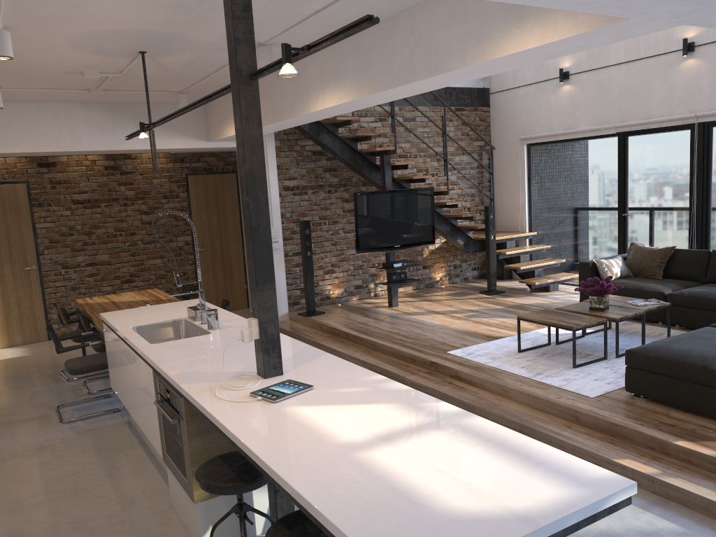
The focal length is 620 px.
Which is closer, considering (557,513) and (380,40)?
(557,513)

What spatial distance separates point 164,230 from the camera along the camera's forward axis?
899cm

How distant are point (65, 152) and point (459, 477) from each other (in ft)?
21.0

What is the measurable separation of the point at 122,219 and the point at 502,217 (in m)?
5.65

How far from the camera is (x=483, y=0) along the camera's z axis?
3.29 metres

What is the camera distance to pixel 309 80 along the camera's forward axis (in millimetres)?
5065

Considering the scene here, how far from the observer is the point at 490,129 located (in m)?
9.69

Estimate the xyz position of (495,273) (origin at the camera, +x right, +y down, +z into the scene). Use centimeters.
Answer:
(189, -6, 855)

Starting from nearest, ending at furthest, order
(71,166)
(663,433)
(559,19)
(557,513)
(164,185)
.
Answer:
(557,513) → (559,19) → (663,433) → (71,166) → (164,185)

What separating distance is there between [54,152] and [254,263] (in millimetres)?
4910

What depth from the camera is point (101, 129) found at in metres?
6.81

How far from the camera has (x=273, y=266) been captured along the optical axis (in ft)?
9.76

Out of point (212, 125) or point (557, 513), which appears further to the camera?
point (212, 125)

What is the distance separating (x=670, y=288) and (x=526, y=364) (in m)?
2.15

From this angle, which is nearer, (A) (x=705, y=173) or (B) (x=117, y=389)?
(B) (x=117, y=389)

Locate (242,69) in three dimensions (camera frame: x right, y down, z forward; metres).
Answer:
(-0.52, -0.94, 2.81)

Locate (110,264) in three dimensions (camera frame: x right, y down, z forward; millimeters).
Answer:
(-3456, -187, 8645)

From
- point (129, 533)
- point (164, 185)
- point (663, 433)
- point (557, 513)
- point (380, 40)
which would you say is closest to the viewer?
point (557, 513)

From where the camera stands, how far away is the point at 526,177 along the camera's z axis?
9214 mm

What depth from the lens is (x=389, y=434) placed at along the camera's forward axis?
7.40ft

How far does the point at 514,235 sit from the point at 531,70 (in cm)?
236

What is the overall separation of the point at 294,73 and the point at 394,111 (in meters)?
5.44

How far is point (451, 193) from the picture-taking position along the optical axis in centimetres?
940
